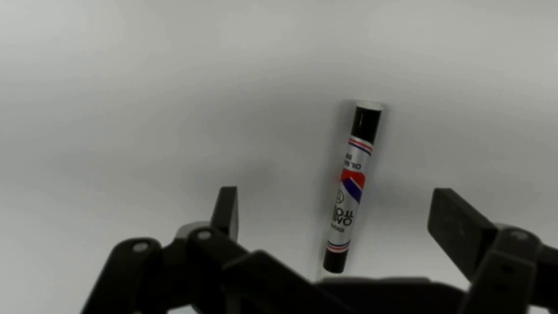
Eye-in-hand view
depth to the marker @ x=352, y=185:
23.4 cm
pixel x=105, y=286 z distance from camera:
9.1 cm
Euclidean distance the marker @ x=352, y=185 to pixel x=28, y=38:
22.9 cm
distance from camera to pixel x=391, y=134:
23.9 cm
